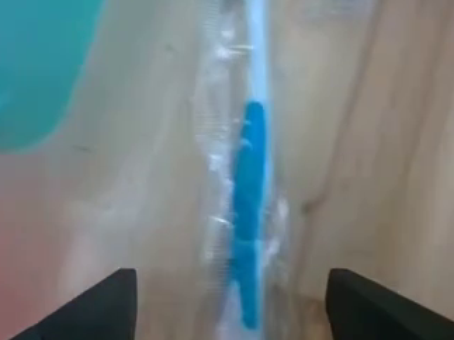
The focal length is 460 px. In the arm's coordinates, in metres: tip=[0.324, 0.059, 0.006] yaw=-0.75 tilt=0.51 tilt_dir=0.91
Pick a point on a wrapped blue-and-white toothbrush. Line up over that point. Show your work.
Wrapped blue-and-white toothbrush: at (245, 191)
Going straight down, the gripper lands at: (238, 288)
Gap right in the image: about 0.002 m
Gap up in the image: about 0.027 m
Image right, in the arm's axes = (cos(yaw), sin(yaw)) = (cos(-0.75), sin(-0.75)) = (0.732, -0.682)
Image up, in the arm's axes = (-sin(yaw), cos(yaw)) = (0.682, 0.732)
Move = gap right * image right + gap up * image up = 0.002 * (0.732, -0.682) + 0.027 * (0.682, 0.732) = (0.020, 0.018) m
New position = tip + move = (0.324, 0.059) + (0.020, 0.018) = (0.344, 0.077) m
Length of the move = sqrt(0.020^2 + 0.018^2) = 0.027 m
Lined up before moving (within 0.02 m)? 0.027 >= 0.02, so no
